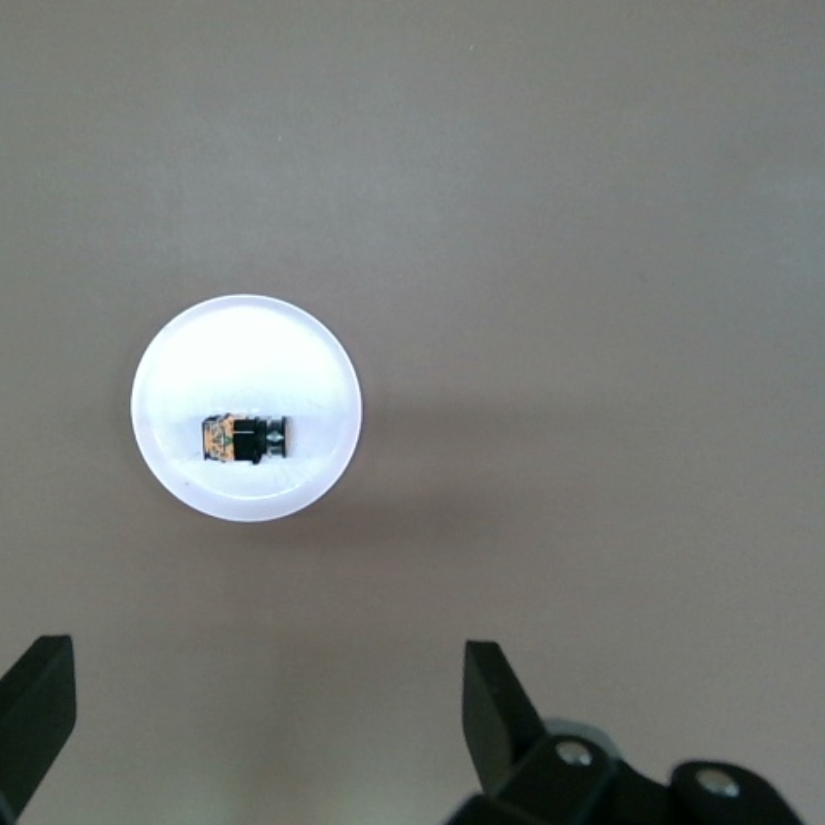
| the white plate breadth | 18.6 cm |
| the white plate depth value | 53.8 cm |
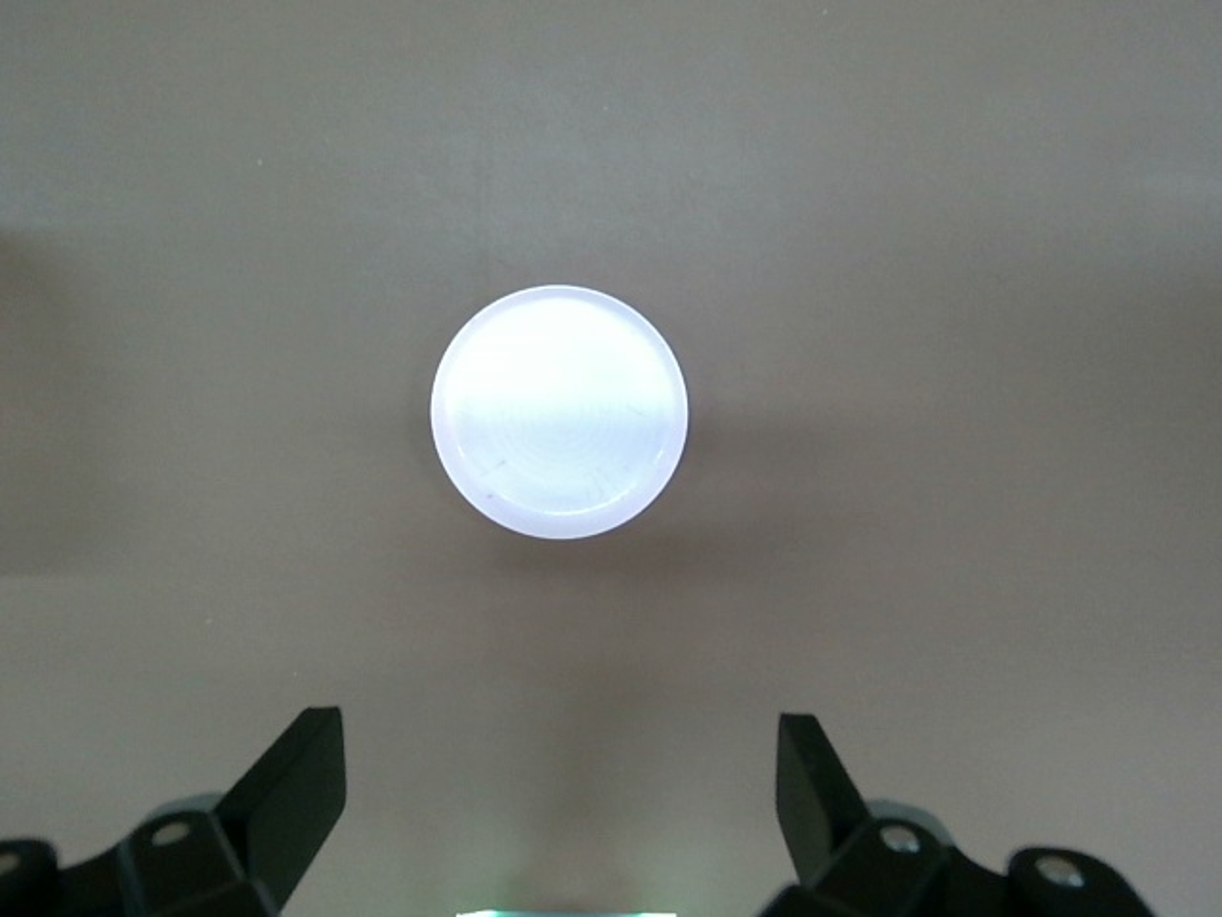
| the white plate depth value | 54.2 cm |
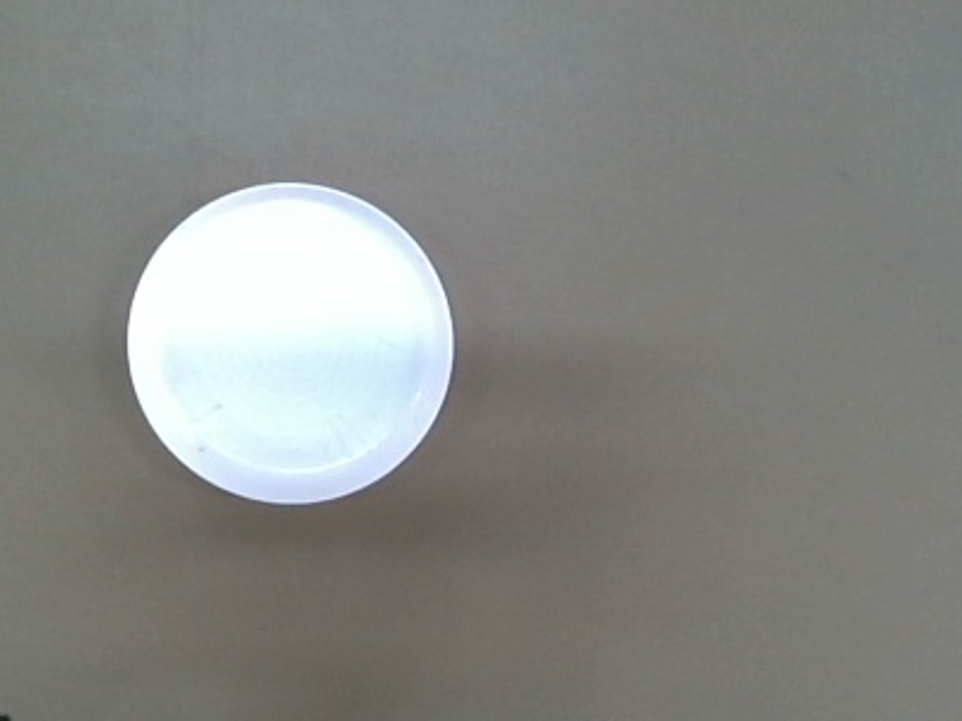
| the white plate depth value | 54.1 cm |
